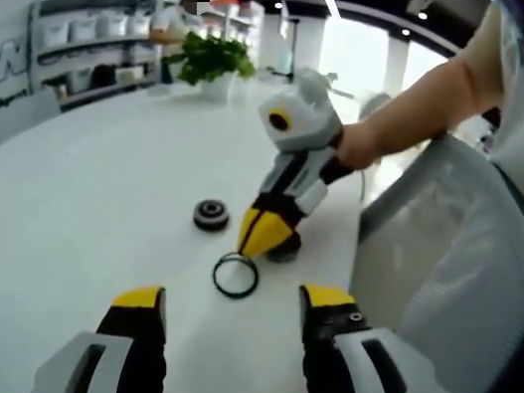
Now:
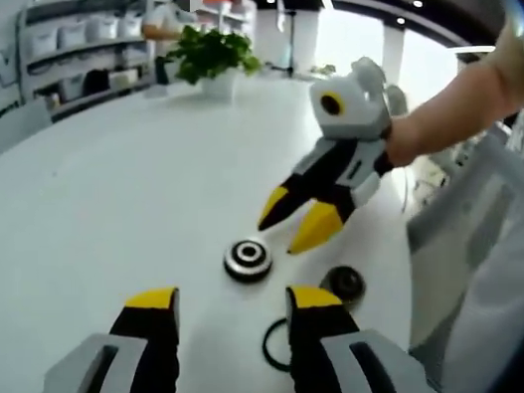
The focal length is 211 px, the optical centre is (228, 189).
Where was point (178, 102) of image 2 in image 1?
[179, 101]
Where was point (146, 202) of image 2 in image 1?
[143, 177]
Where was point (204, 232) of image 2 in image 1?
[184, 198]
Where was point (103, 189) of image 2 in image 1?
[110, 167]
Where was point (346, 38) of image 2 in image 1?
[350, 47]
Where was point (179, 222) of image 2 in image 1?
[167, 191]
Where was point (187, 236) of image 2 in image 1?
[171, 200]
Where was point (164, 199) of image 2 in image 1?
[157, 176]
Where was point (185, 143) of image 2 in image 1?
[180, 136]
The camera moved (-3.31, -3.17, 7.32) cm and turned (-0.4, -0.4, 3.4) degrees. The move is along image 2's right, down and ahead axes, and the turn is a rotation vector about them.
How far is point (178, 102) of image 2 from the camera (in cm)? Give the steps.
Match in image 1: (179, 101)
Lens distortion: too large to triangulate
Estimated depth: about 74.1 cm
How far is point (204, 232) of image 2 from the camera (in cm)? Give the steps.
Match in image 1: (184, 198)
Lens distortion: small
With the camera's turn undone = (184, 198) rotated by (0.4, 0.4, -3.4) degrees = (186, 199)
Parallax in y = 199 - 232 = -33 px
Pixels from centre = 199 - 189 = 10 px
Depth = (focal length * move down - pixels from centre * move ahead) / parallax = (211 * (-3.17) - 10 * 7.32) / (-33) = (-668.87 - 73.2) / (-33) = -742.07 / (-33) = 22.5 cm
